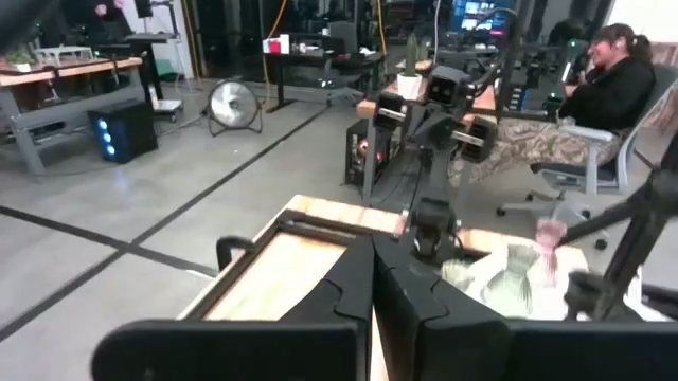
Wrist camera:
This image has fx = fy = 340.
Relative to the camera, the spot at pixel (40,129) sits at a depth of 320.3 centimetres.
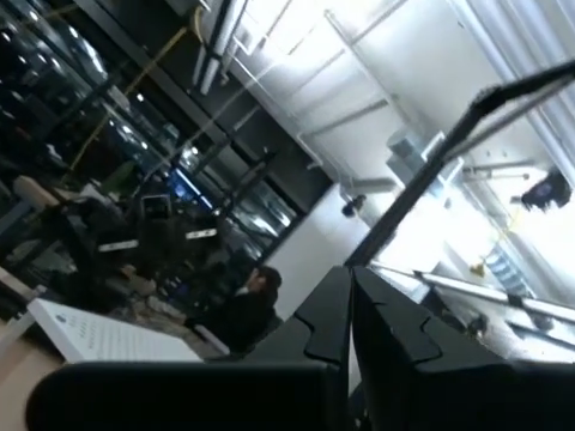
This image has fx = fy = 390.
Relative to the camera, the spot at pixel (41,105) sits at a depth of 418.0 centimetres.
